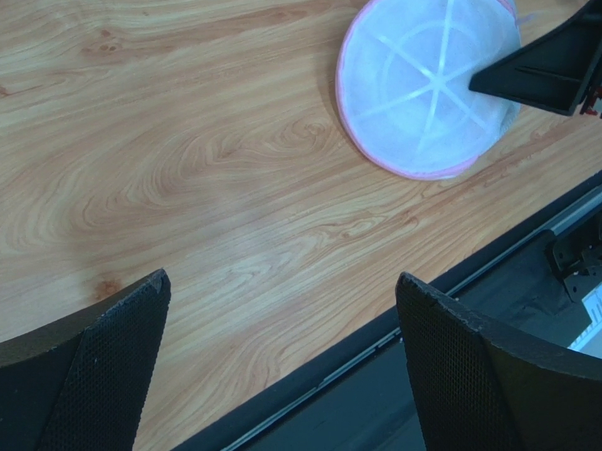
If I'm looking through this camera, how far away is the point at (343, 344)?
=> The point at (343, 344) sits about 0.332 m away.
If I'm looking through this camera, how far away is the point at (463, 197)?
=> The point at (463, 197) sits about 0.405 m away.
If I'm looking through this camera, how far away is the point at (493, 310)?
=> The point at (493, 310) sits about 0.402 m away.
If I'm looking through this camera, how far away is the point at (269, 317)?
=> The point at (269, 317) sits about 0.306 m away.
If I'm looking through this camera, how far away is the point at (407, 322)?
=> The point at (407, 322) sits about 0.134 m away.
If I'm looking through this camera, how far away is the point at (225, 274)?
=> The point at (225, 274) sits about 0.295 m away.
